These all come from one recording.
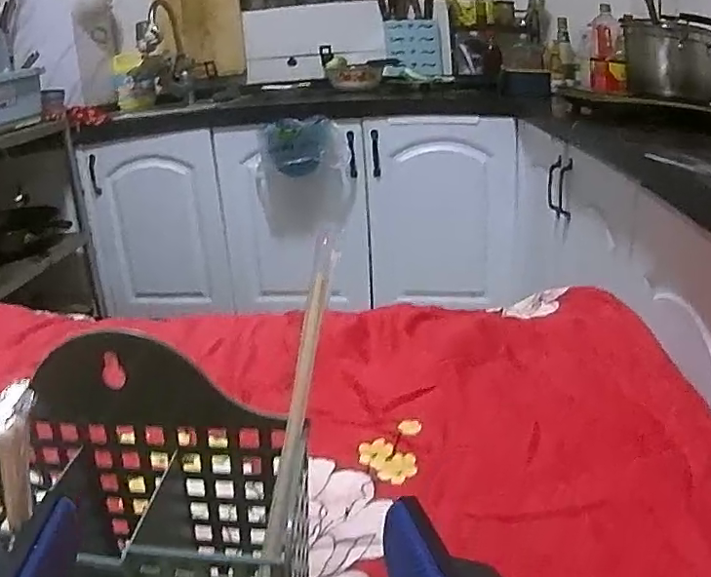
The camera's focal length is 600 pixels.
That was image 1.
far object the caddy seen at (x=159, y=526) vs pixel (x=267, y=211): Pixel (x=267, y=211).
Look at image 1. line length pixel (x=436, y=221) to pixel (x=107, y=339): 1.4 m.
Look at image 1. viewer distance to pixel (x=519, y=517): 0.3 m.
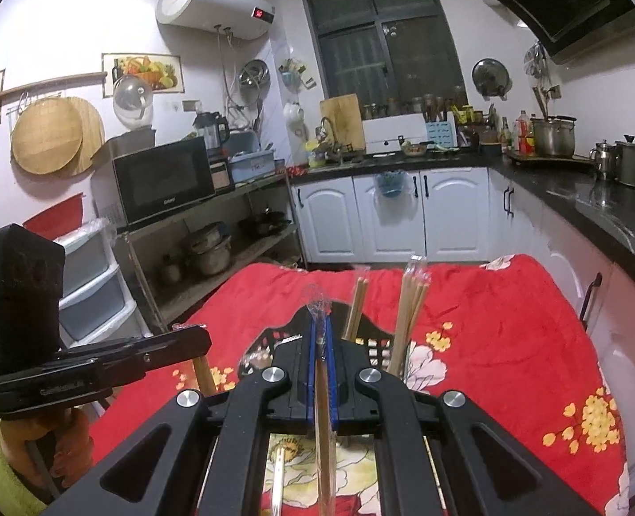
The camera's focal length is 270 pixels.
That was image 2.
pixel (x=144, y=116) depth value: 1.1 m.
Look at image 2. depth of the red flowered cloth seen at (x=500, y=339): 0.3 m.
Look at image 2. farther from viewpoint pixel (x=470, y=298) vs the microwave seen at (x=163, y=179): The microwave seen at (x=163, y=179).
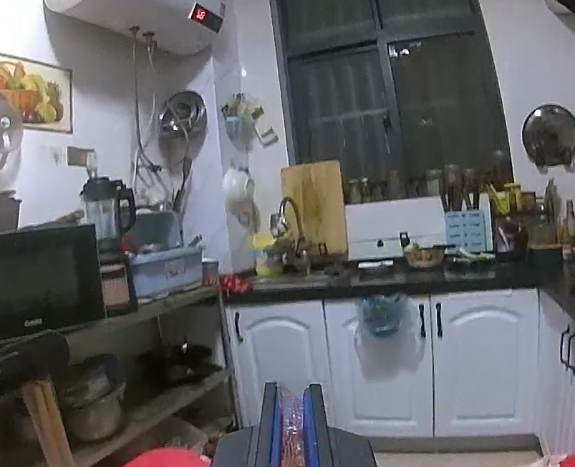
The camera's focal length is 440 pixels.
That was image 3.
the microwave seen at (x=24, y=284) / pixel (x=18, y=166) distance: 0.7 m.
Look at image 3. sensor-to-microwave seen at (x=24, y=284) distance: 0.9 m.
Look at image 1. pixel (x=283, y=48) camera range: 2.0 m.
